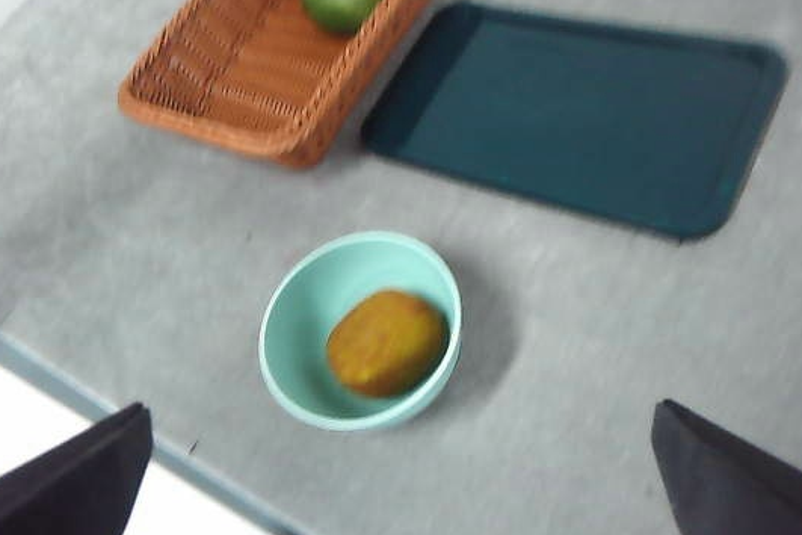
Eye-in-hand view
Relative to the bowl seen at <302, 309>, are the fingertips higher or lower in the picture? lower
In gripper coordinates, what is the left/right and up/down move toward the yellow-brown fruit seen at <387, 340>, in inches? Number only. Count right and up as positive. [-0.3, -4.5]
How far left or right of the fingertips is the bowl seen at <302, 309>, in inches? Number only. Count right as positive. -2.5
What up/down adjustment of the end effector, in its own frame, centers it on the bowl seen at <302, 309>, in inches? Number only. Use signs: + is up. -4.6
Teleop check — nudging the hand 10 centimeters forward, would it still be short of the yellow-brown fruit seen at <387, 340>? yes
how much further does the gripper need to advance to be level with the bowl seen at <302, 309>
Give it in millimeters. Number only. 294
